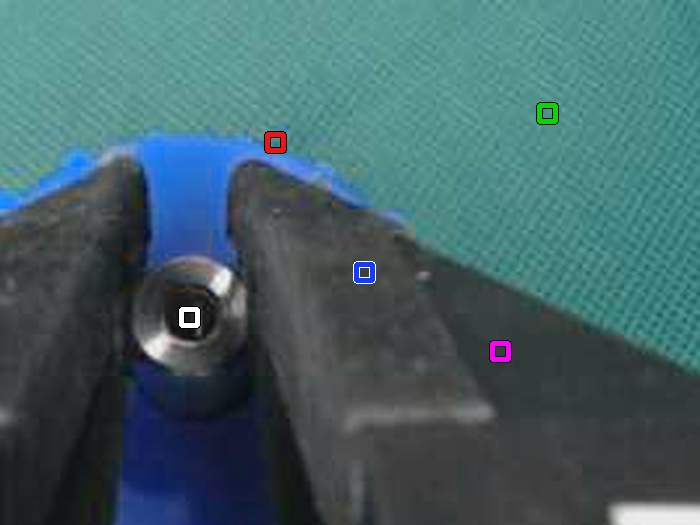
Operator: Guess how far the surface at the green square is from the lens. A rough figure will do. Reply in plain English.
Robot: The distance between the lens and the surface at the green square is 9in.
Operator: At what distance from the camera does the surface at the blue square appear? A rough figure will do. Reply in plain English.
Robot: In this image, the depth of the surface at the blue square is roughly 5in.
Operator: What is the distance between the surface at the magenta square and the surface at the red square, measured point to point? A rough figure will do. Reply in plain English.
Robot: In the real scene, the surface at the magenta square and the surface at the red square are separated by 5in, point to point.
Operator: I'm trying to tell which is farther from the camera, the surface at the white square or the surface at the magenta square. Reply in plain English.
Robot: Looking at the surface at the white square and the surface at the magenta square, the one further back is the surface at the white square.
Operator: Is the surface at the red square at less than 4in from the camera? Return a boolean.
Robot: false
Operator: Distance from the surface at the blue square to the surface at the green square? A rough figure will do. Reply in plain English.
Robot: The segment joining the surface at the green square and the surface at the blue square has a length of 5in.
